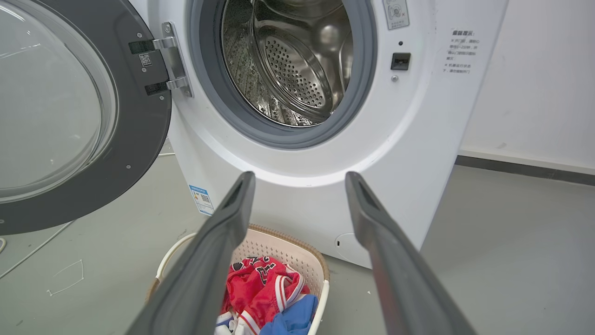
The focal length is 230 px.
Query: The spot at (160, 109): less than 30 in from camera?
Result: Yes.
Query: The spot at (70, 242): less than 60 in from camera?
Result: Yes.
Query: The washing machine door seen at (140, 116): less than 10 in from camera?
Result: No.
